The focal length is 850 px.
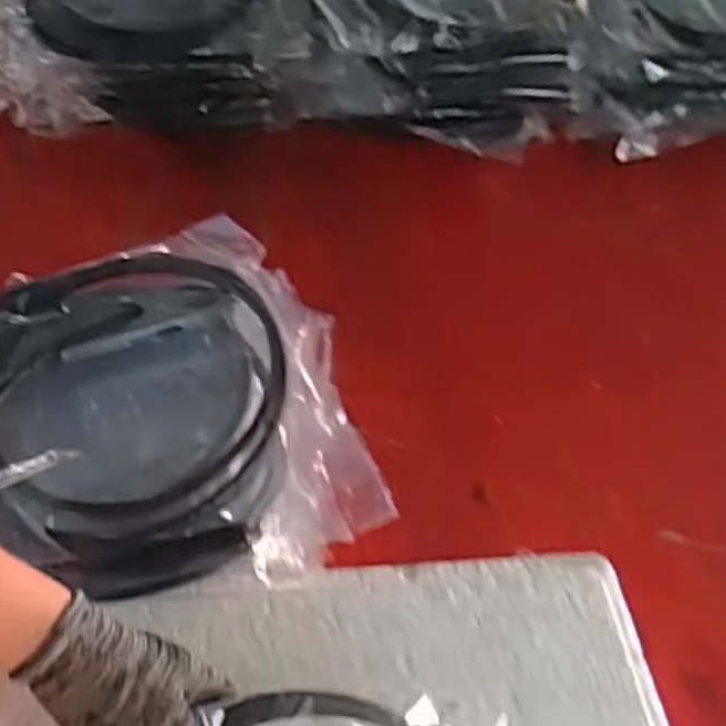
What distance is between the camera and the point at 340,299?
0.777 meters

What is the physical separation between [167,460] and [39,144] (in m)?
0.423

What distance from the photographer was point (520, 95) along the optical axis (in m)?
0.845

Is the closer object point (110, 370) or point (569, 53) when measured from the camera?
point (110, 370)

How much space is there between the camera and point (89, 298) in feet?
2.030

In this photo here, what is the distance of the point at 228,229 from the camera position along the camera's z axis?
0.626 m

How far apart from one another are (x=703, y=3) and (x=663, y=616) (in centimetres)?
55.9

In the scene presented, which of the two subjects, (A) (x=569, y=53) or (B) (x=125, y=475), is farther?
(A) (x=569, y=53)

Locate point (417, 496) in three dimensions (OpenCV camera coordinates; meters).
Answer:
(0.035, 0.107, 0.709)

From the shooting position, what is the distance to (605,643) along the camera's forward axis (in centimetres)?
59.3

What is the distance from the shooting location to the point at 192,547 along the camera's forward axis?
0.525m

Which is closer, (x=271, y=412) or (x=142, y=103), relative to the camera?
(x=271, y=412)

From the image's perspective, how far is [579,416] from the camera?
0.759 m

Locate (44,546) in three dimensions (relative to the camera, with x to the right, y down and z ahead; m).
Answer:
(-0.196, 0.112, 0.491)

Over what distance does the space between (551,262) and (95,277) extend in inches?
16.24

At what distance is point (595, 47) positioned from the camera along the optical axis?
2.760 feet

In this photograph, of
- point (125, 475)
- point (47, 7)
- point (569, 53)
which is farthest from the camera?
point (569, 53)

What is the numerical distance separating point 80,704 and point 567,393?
492 millimetres

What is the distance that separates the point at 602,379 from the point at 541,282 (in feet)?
0.324

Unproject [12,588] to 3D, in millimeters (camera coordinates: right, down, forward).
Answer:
(-171, 110, 387)

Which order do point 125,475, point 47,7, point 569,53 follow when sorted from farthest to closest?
point 569,53
point 47,7
point 125,475

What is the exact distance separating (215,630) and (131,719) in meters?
0.144

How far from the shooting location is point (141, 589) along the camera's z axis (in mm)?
517
